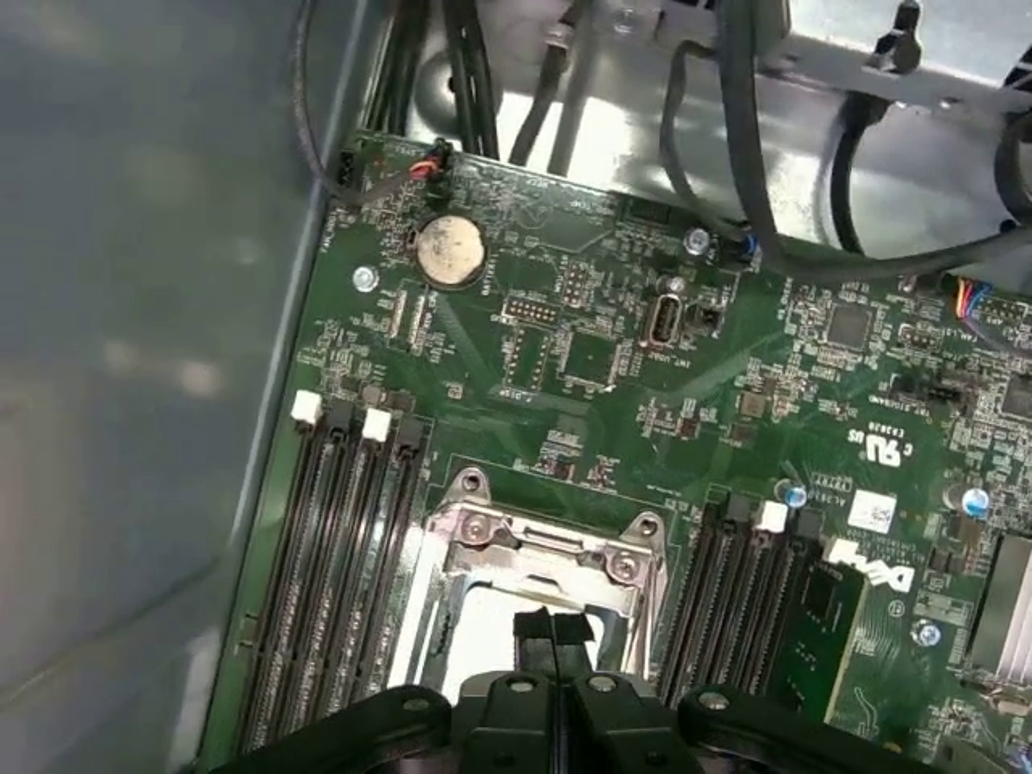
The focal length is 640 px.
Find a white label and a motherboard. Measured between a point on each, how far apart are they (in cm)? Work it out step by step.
White label: at (873, 511), depth ≈ 19.8 cm
Motherboard: at (560, 402), depth ≈ 19.7 cm
Difference in the image plane ≈ 10.4 cm
Depth difference = 19.8 − 19.7 = 0.1 cm
Straight-line distance = √(difference in the image plane² + depth difference²) = √(10.4² + 0.1²) = 10.4 cm
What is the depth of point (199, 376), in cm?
15.0
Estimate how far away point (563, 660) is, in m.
0.131
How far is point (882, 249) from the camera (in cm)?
20.7
